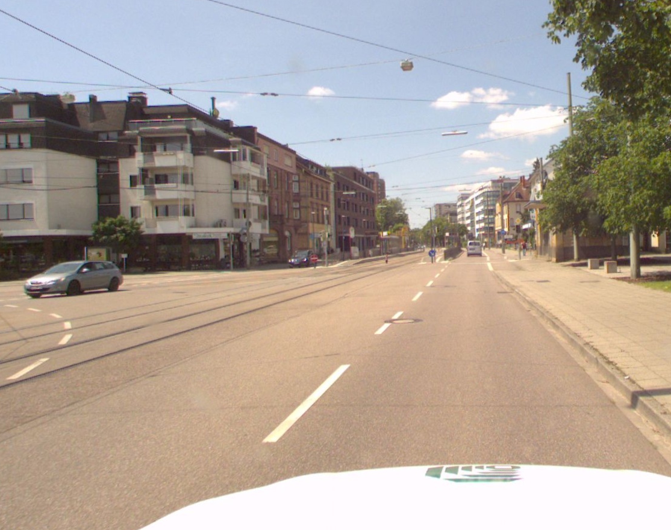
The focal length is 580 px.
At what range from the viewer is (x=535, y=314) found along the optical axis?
12.3 m

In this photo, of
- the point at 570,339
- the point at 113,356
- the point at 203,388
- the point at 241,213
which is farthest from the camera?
the point at 241,213

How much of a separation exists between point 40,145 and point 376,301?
1696 inches

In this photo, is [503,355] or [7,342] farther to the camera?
[7,342]

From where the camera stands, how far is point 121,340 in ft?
40.3

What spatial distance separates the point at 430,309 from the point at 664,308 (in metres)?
5.45

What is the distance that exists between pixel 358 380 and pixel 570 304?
302 inches

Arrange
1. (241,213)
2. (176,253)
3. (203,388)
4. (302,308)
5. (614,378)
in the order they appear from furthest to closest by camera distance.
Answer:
(241,213), (176,253), (302,308), (203,388), (614,378)

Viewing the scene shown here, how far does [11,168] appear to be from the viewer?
172 ft

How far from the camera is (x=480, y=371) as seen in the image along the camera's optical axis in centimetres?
680

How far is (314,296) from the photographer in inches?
812

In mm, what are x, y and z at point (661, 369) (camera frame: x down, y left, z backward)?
(1126, -3500, -5720)

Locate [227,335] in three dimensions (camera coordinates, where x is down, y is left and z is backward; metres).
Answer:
(1.28, 1.83, -11.63)

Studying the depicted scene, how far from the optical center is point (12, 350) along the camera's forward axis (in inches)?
470

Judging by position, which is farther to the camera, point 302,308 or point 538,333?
point 302,308

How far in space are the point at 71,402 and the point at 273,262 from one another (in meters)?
62.4

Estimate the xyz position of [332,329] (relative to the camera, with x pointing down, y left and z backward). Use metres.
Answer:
(1.19, -0.06, -11.36)

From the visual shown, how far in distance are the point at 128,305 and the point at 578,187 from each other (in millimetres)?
21994

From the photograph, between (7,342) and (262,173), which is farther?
(262,173)

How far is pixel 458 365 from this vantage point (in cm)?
725

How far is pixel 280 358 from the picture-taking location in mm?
8666

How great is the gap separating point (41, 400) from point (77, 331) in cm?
716

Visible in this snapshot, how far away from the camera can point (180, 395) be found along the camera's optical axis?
689cm
